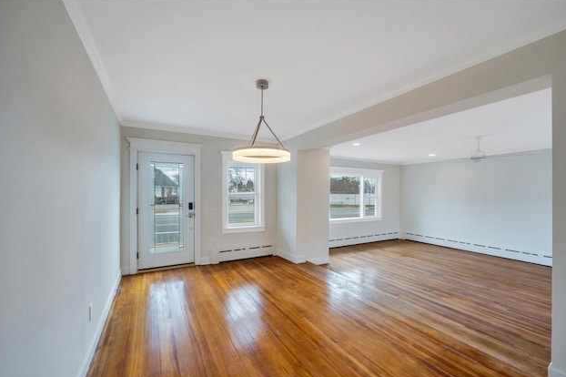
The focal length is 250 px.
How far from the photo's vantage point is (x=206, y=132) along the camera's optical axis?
15.6 feet

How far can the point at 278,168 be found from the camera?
5412mm

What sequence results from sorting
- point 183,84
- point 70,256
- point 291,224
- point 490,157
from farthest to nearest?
point 490,157
point 291,224
point 183,84
point 70,256

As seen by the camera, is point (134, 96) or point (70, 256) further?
point (134, 96)

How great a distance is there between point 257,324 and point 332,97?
274 cm

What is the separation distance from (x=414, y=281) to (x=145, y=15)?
4815 millimetres

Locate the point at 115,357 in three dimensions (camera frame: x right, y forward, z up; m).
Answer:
(-1.43, 2.12, -1.44)

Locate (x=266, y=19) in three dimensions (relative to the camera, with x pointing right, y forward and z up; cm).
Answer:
(-12, 172, 116)

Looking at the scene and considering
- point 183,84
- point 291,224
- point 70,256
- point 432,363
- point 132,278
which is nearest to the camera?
point 70,256

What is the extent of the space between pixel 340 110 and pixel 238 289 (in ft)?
9.59

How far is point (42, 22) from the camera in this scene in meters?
1.22

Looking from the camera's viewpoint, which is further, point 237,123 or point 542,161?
point 542,161

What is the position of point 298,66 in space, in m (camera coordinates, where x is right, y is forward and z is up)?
(0.14, 2.33, 1.13)

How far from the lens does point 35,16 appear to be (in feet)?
3.75

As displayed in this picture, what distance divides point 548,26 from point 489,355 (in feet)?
8.66

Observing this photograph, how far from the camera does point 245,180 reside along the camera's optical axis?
5278mm

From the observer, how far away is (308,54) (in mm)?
2122

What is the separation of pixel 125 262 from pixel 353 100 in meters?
4.32

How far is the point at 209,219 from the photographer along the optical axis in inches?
190

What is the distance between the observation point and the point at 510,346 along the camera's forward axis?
7.72ft

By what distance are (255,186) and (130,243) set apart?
8.13 ft

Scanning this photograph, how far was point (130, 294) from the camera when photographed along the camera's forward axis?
339cm
